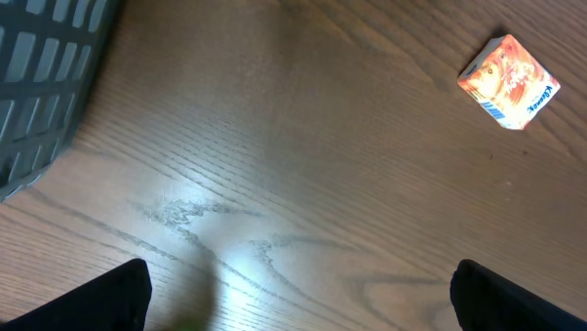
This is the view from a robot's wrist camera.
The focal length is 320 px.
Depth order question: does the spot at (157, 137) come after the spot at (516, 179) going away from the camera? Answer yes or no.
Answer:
no
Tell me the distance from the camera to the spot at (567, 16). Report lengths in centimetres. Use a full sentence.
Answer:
The distance from the camera to the spot at (567, 16) is 29.6 centimetres.
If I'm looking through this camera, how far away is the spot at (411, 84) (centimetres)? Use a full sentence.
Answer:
From the lens, the spot at (411, 84) is about 29.6 centimetres away.
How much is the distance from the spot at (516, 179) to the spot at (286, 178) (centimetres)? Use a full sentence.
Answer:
In the real scene, the spot at (516, 179) and the spot at (286, 178) are separated by 24.6 centimetres, point to point.
